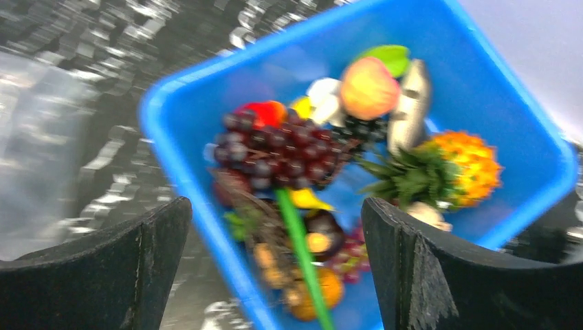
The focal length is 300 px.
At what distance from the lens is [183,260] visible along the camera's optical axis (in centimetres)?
35.8

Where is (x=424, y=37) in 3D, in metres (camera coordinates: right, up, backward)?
(0.180, 0.177, -0.402)

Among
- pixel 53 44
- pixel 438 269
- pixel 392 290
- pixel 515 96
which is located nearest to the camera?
pixel 438 269

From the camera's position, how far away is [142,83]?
403 millimetres

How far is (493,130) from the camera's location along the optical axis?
38.5 cm

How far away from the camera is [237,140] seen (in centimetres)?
30.4

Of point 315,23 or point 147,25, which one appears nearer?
point 315,23

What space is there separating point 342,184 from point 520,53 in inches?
13.40

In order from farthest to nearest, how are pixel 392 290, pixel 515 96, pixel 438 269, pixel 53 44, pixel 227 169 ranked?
pixel 53 44 > pixel 515 96 > pixel 227 169 > pixel 392 290 > pixel 438 269

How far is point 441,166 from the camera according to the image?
0.332m

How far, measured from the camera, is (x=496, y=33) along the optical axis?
438mm

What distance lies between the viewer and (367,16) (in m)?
0.354

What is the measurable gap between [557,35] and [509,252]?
307mm

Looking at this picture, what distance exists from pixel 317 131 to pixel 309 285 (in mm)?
168

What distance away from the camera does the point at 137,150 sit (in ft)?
1.248

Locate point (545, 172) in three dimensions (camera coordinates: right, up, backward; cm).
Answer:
(29.2, -0.6, -33.9)

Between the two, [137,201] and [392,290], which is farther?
[137,201]

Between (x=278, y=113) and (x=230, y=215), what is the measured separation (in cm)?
14.3

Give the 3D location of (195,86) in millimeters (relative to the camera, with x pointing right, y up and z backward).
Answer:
(-94, 80, -291)

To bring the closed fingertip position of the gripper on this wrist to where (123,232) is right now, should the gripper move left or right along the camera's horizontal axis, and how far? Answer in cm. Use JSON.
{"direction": "left", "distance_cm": 4.5}

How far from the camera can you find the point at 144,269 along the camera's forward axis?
0.100 m

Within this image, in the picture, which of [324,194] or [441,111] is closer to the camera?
[324,194]

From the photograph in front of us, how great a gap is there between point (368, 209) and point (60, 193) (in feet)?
1.251

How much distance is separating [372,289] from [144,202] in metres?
0.288

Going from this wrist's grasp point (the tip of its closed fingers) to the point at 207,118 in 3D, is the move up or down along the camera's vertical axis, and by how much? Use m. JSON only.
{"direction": "up", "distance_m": 0.074}

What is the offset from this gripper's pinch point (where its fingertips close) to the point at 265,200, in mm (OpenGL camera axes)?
(-20, -17, -170)

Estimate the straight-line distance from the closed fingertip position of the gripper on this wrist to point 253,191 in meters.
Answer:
0.175
